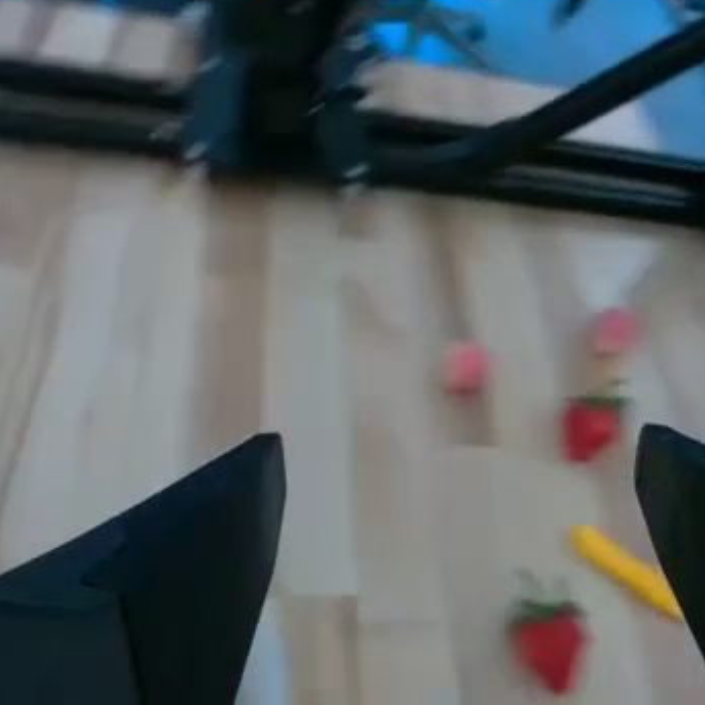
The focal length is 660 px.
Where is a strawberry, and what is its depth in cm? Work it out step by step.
Pixel: (546, 624)
Edge pixels: (510, 626), (584, 651)
Size in pixels = √((584 - 510)² + (651 - 626)²) = 78 px
True size ≈ 3.3 cm
Distance from the camera = focal length · true size / size in pixels = 660 · 3.3 / 78 = 27.9 cm
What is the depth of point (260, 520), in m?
0.092
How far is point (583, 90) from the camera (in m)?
0.460
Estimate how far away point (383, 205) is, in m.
0.484
